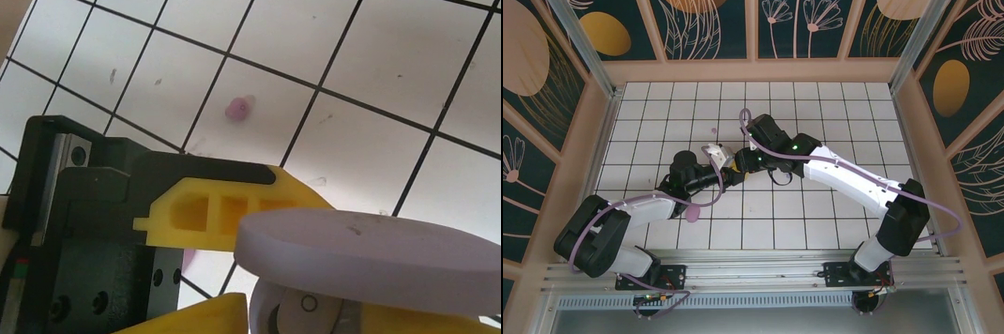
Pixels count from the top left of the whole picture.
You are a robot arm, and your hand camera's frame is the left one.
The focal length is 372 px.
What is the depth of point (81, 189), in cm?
9.9
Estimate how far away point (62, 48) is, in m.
0.429
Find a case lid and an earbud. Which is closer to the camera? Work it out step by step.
Case lid: at (376, 259), depth ≈ 6.2 cm
Earbud: at (309, 320), depth ≈ 9.1 cm
Compare the depths: 6.2 < 9.1
Closer: case lid
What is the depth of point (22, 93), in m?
0.442
